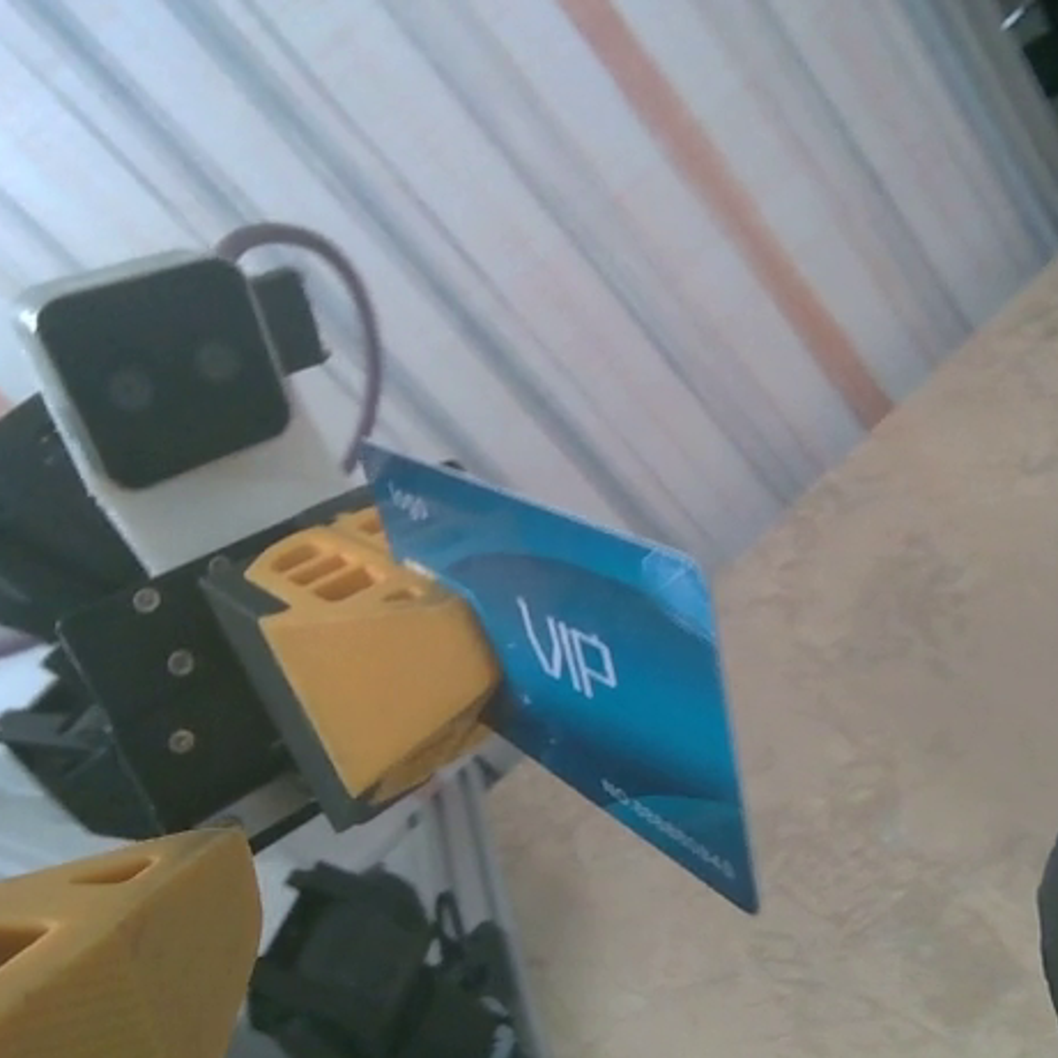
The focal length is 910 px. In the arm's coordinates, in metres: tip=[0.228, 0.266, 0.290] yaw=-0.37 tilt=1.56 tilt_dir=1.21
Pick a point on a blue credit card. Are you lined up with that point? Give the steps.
Blue credit card: at (596, 615)
Spot straight below the gripper: below the image
Offset right in the image ≈ 0.001 m
Offset up in the image ≈ 0.030 m
Image right, in the arm's axes = (cos(yaw), sin(yaw)) = (cos(-0.37), sin(-0.37)) = (0.932, -0.362)
Image up, in the arm's axes = (-sin(yaw), cos(yaw)) = (0.362, 0.932)
Move = offset right × image right + offset up × image up = 0.001 × (0.932, -0.362) + 0.030 × (0.362, 0.932) = (0.012, 0.028) m
New position = tip + move = (0.228, 0.266) + (0.012, 0.028) = (0.240, 0.294) m
Length of the move = √(0.012² + 0.028²) = 0.030 m
Lined up (within 0.02 m)? 0.030 ≥ 0.02, so no
